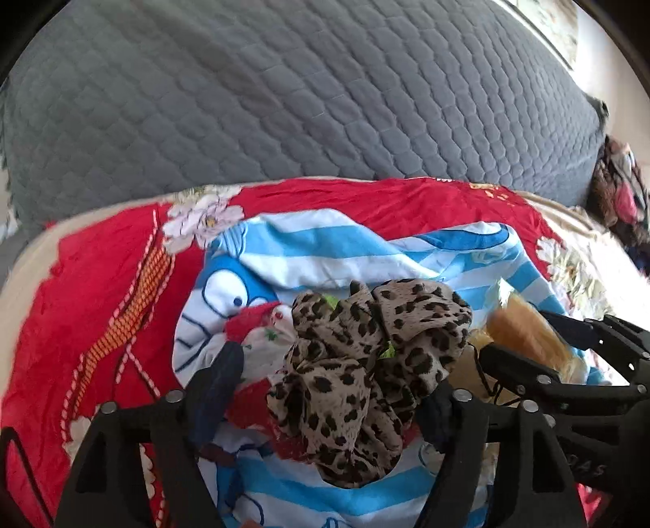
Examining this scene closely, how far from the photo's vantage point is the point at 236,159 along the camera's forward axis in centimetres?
34.3

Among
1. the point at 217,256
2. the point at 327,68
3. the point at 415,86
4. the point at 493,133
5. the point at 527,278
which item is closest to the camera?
the point at 217,256

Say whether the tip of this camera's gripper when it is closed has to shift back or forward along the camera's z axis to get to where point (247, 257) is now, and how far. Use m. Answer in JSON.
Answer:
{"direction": "forward", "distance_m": 0.030}

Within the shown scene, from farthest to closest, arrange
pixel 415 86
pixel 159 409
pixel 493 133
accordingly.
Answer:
1. pixel 493 133
2. pixel 415 86
3. pixel 159 409

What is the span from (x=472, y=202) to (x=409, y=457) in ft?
1.118

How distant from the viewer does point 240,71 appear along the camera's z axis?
25.3 cm

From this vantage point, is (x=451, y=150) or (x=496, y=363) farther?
(x=451, y=150)

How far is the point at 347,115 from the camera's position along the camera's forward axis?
1.107ft

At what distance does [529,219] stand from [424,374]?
0.412m

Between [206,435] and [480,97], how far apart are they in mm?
628

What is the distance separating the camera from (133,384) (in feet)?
0.436

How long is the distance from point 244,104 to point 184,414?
0.379m

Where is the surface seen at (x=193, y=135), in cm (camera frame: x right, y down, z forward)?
(-19.2, -21.4, 29.7)

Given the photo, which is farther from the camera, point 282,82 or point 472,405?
point 282,82

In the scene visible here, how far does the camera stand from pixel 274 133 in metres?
0.332

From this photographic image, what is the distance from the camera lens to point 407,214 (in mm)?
283

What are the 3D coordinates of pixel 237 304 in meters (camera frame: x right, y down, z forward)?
(-0.055, 0.017, 0.160)

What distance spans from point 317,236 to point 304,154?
0.261m

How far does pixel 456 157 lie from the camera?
42.2 cm

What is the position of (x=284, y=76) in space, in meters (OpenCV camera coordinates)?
(-0.053, -0.294, 0.275)

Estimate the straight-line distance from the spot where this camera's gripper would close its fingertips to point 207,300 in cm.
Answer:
7.4

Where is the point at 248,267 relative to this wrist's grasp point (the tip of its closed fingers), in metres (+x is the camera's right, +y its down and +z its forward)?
(-0.049, -0.042, 0.033)

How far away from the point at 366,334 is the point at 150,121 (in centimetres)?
41.0

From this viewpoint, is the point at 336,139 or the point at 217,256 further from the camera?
the point at 336,139

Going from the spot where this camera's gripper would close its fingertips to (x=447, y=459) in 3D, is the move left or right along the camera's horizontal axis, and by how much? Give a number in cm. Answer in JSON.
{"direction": "right", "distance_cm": 3.5}

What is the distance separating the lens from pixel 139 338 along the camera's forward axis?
0.515 feet

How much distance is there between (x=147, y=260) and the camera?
206 millimetres
